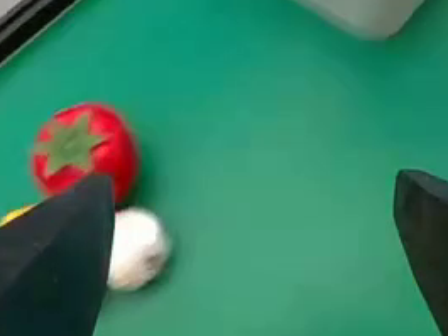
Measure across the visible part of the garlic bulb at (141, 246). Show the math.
Actual size: about 4.7 cm
Edge pixels: (136, 289), (146, 210)
Apparent size = sqrt((146 - 136)^2 + (289 - 210)^2) = 80 px
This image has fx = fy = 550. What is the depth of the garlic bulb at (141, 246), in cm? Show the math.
Depth = focal length * actual size / apparent size = 550 * 4.7 / 80 = 32.3 cm
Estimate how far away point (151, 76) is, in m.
0.411
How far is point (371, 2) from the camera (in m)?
0.351
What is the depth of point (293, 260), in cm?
34.1
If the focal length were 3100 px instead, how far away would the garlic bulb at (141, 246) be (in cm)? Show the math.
Depth = focal length * actual size / apparent size = 3100 * 4.7 / 80 = 182.1 cm
